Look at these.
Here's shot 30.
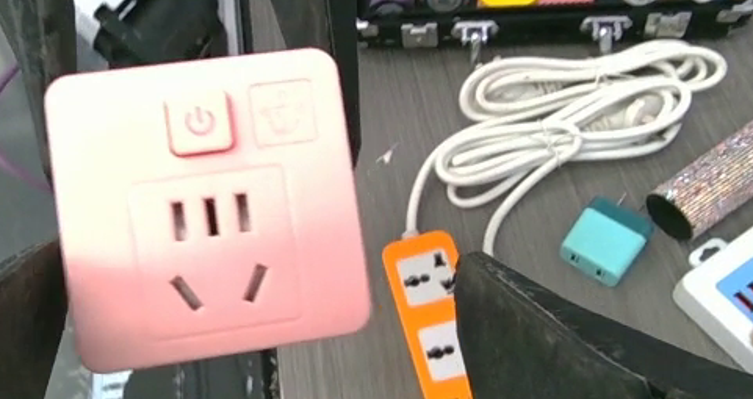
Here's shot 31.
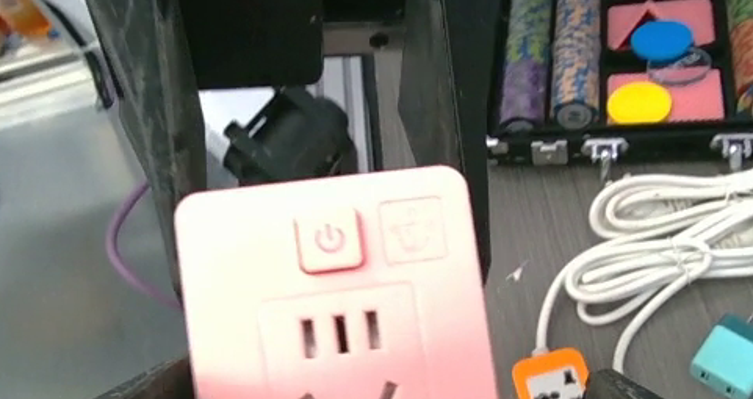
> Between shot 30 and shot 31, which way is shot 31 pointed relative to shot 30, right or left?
left
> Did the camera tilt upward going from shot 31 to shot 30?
no
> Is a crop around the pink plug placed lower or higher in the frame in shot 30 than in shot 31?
higher
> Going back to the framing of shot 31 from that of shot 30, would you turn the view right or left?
left
